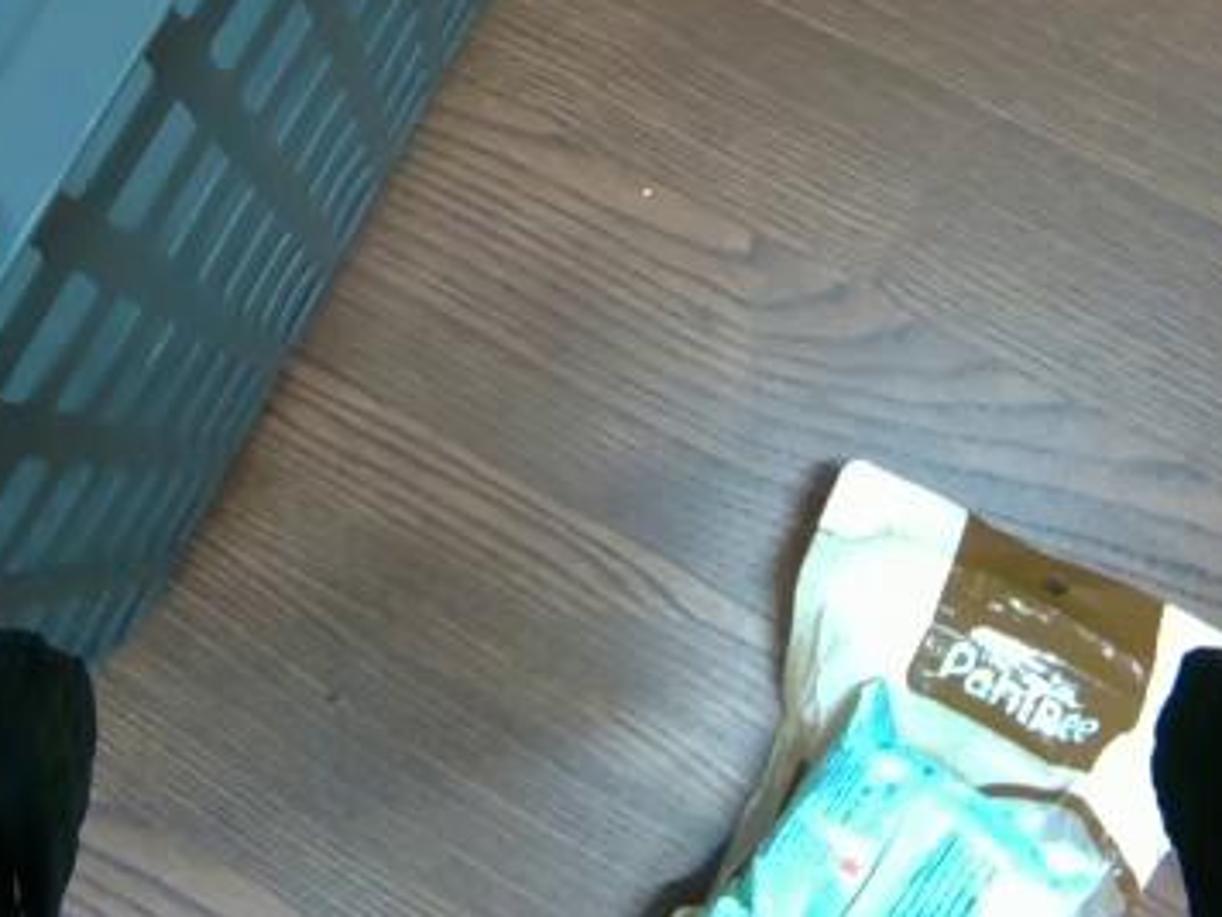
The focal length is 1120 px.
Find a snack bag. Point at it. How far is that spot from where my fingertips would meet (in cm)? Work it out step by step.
Where the fingertips would meet: at (600, 699), depth ≈ 9.5 cm
Snack bag: at (976, 661), depth ≈ 35.1 cm
Ahead = object depth − fingertip depth = 35.1 − 9.5 = 25.6 cm
Right of the fingertips ≈ 11.6 cm
Down from the fingertips ≈ 7.9 cm
Total distance = √(ahead² + right² + down²) = √(25.6² + 11.6² + 7.9²) = 29.2 cm
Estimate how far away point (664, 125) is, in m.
0.433
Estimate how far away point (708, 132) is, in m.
0.432
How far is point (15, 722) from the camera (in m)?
0.087
